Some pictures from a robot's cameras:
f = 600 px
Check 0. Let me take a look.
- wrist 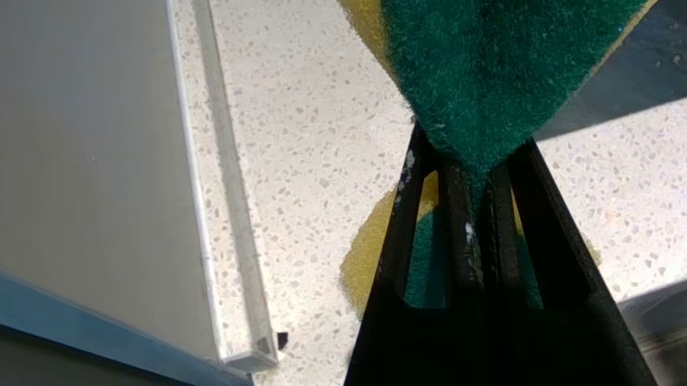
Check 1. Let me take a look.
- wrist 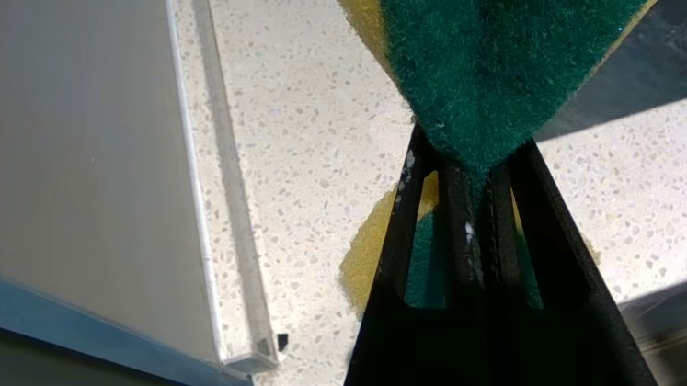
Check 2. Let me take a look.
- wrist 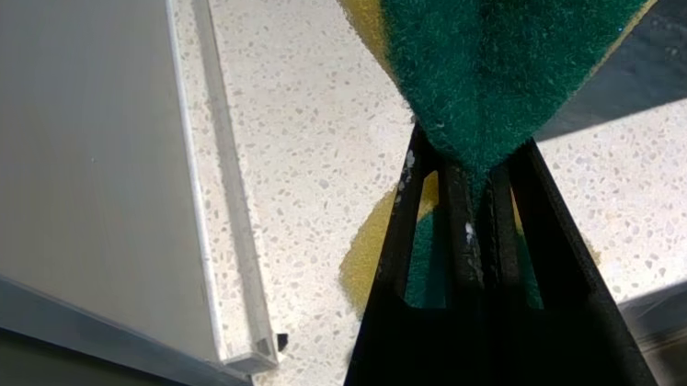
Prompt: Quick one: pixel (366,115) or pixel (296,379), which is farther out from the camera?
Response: pixel (366,115)

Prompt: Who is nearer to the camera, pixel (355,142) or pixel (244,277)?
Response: pixel (244,277)

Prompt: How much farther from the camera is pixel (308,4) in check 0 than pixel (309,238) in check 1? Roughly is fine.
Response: 7 cm

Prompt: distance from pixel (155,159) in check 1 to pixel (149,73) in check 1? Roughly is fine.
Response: 5 cm

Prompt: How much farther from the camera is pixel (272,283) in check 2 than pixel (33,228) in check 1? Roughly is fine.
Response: 16 cm

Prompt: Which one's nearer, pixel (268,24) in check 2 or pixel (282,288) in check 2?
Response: pixel (282,288) in check 2

